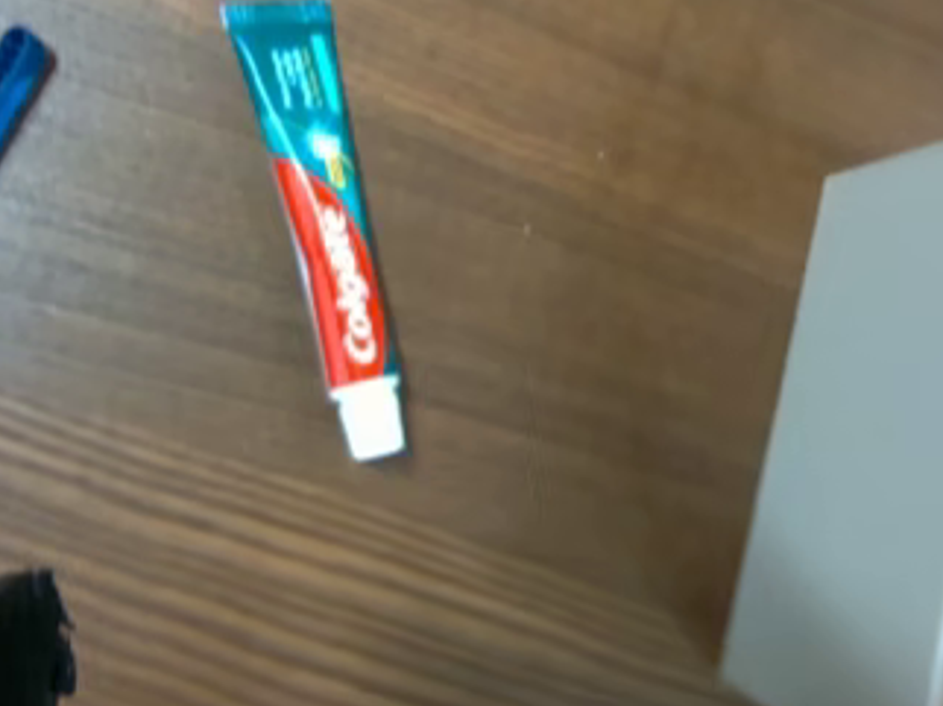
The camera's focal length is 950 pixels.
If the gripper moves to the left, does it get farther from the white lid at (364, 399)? No
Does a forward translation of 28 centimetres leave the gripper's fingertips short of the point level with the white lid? No
